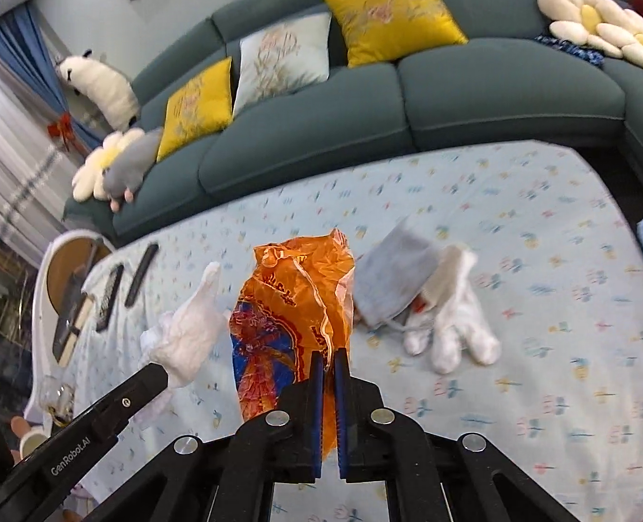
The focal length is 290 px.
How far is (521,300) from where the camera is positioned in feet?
0.716

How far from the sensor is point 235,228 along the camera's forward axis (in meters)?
0.468

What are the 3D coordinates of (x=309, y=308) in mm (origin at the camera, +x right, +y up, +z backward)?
(-5, -20, -125)

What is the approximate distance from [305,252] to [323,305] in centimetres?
3.4

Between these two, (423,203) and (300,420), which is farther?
(423,203)

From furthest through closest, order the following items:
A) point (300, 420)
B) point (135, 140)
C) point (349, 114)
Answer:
point (135, 140)
point (349, 114)
point (300, 420)

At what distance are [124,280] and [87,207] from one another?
97.4 centimetres

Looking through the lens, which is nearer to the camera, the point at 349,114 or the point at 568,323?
the point at 568,323

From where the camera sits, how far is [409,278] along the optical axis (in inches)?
9.66

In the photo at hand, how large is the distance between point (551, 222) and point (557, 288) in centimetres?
8.4

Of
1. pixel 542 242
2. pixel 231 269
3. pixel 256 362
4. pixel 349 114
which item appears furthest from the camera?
pixel 349 114

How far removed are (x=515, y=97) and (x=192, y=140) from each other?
1159 mm

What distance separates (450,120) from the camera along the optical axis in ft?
2.039

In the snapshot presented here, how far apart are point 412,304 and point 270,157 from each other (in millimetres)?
706

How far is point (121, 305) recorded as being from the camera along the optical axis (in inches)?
20.29

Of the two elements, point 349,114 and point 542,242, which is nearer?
point 542,242

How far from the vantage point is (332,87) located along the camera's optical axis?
2.654 feet

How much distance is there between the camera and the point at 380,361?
9.69 inches

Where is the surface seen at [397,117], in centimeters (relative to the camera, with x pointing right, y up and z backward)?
(19.0, 37.3, -67.6)

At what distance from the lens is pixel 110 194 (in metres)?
1.095

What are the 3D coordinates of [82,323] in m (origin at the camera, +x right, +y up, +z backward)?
(-0.640, -0.146, -0.581)

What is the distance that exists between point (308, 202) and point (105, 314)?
51.0cm

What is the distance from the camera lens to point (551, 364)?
17.4 centimetres
